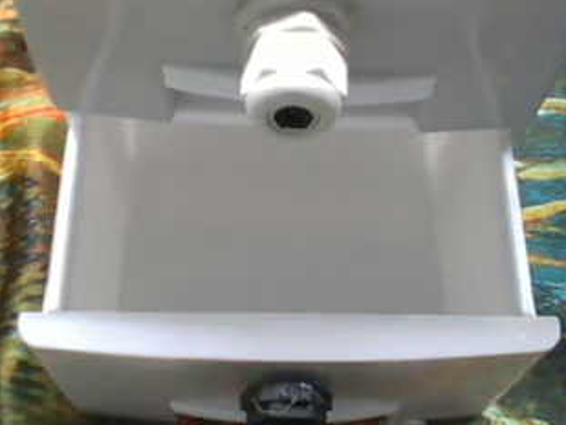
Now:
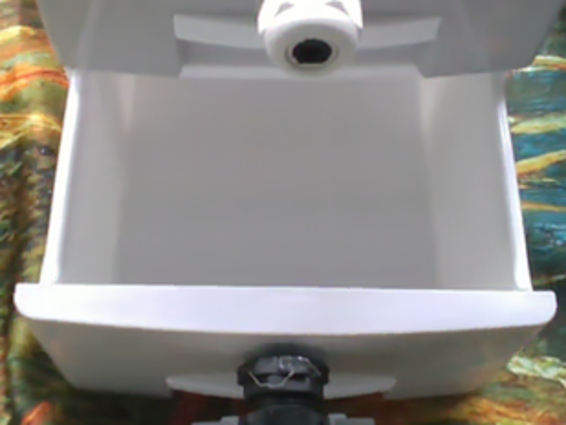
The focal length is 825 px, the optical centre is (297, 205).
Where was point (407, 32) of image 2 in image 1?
[401, 90]
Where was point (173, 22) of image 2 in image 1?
[163, 73]
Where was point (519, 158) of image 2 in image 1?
[525, 204]
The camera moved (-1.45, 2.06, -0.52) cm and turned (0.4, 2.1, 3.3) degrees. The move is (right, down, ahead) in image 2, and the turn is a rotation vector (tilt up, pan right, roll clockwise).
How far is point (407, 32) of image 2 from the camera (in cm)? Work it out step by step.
Same point in image 1: (401, 90)
Lens distortion: small
Without the rotation = (401, 90) rotated by (-0.4, -2.1, -3.3) degrees = (364, 91)
Disparity in y = 91 - 32 = 59 px
Pixels from centre = 91 - 205 = -114 px
Depth = (focal length * move down - pixels from centre * move ahead) / disparity = (825 * 2.06 - (-114) * (-0.52)) / 59 = (1699.5 - 59.28) / 59 = 1640.22 / 59 = 27.8 cm
